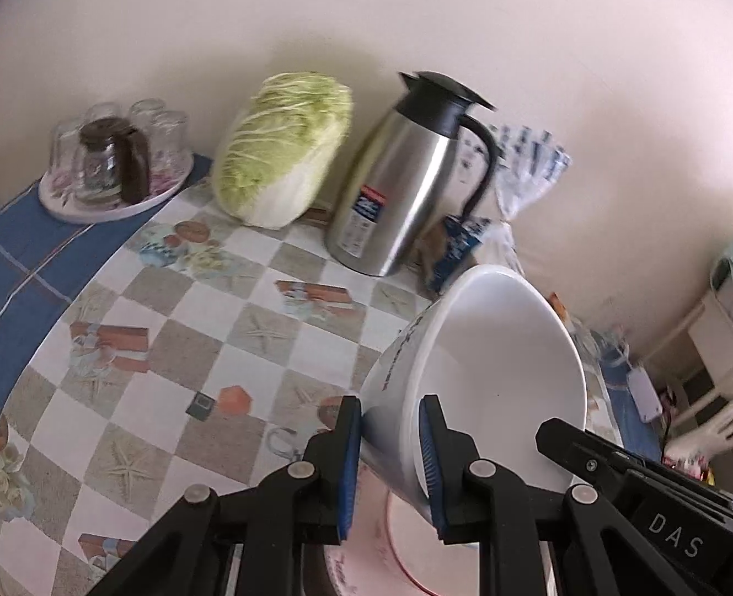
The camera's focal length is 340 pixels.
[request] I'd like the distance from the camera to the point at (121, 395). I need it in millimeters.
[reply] 229 mm.
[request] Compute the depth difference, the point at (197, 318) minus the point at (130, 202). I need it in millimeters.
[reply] -50 mm.
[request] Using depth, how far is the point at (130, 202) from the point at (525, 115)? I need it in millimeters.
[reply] 580 mm.
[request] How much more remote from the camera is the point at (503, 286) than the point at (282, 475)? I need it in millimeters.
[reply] 60 mm.
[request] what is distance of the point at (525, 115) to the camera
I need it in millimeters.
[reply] 421 mm.
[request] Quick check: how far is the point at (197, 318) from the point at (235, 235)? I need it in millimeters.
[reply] 146 mm.
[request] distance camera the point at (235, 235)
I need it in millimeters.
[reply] 420 mm.
